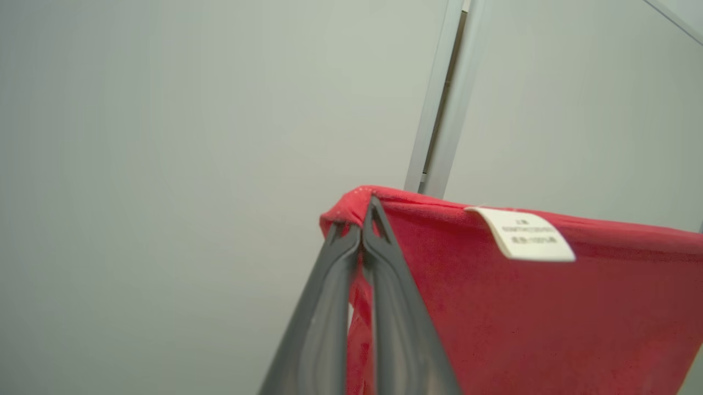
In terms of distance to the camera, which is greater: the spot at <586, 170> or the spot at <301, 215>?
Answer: the spot at <586, 170>
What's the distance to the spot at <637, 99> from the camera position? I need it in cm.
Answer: 51.3 centimetres
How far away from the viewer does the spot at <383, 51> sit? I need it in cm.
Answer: 41.7 centimetres
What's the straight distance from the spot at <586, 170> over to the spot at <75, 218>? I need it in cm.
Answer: 92.4 centimetres
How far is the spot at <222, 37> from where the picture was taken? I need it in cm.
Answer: 36.3 centimetres
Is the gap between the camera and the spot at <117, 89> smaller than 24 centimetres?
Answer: no
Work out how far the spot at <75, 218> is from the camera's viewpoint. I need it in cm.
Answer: 36.3 centimetres
